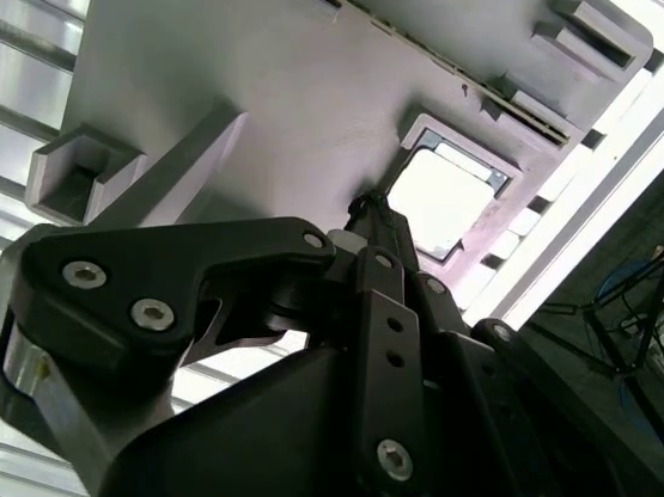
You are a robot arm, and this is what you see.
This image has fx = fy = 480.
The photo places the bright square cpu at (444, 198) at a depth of 22.1 centimeters.
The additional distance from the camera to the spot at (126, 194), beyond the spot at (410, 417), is 6.2 centimeters.
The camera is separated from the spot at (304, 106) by 22.0 centimeters.
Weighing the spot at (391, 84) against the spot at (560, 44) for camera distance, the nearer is the spot at (560, 44).
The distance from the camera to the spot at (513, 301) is 27.6 centimeters.
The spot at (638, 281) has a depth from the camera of 109.5 centimeters.
